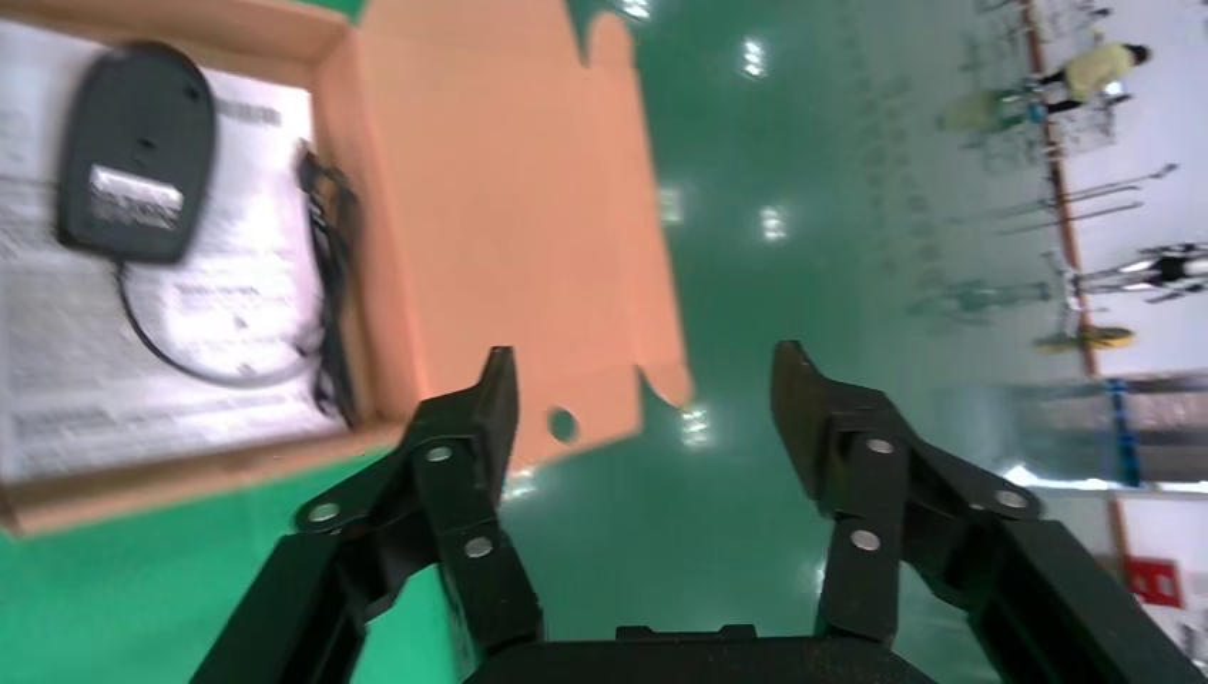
Is it true that the black mouse is anywhere but the right half of the image?
yes

Is there more horizontal room between the black mouse and the right edge of the photo than between it and the left edge?
yes

